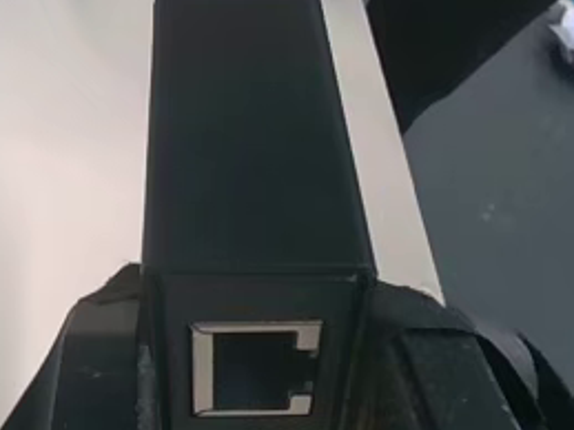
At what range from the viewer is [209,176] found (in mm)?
88

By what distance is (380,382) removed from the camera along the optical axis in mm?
79

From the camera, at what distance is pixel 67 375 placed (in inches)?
2.84

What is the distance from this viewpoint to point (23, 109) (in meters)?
0.25

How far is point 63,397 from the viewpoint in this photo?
0.07 meters

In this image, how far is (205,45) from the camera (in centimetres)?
10.8

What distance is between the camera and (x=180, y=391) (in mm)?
87

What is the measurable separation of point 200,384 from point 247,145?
2.5 cm

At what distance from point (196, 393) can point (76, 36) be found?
0.722ft

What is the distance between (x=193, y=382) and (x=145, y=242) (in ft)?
0.05

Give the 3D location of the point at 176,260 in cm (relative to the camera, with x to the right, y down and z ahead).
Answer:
(-1.0, 0.4, 8.0)

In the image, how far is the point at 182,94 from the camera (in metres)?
0.10

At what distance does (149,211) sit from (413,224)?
0.765ft

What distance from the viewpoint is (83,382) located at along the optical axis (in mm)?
72

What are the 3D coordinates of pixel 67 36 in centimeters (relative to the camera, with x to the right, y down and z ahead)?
(-7.2, -5.9, 28.2)

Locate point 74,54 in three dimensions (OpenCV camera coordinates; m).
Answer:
(-0.069, -0.052, 0.278)
